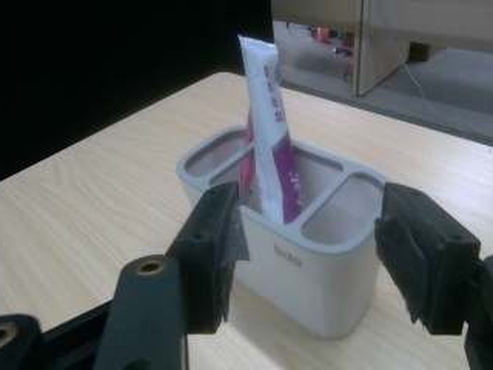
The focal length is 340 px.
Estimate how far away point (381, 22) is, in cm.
154.8
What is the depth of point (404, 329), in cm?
25.7
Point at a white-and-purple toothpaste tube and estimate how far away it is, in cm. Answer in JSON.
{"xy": [276, 174], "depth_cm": 23.9}
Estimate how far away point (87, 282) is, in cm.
31.4
